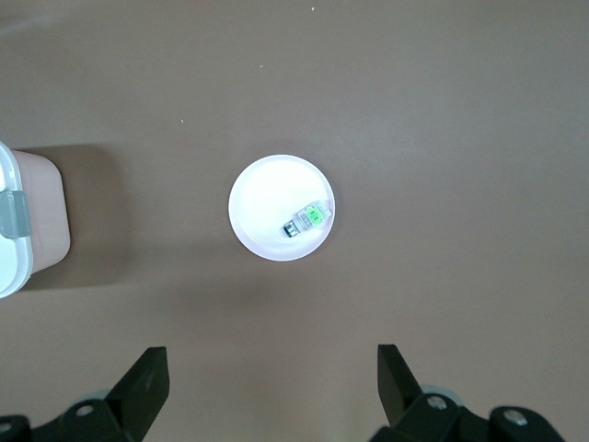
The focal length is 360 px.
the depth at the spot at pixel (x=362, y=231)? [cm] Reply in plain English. That's 63.6 cm.
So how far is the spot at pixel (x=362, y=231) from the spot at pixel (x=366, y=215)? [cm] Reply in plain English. The distance is about 2.9 cm.
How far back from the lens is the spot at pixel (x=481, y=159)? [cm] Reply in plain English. Its depth is about 61.9 cm.
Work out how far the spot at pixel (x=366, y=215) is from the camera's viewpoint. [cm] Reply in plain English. About 63.3 cm from the camera.
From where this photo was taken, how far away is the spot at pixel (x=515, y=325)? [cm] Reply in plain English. It's about 65.0 cm away.
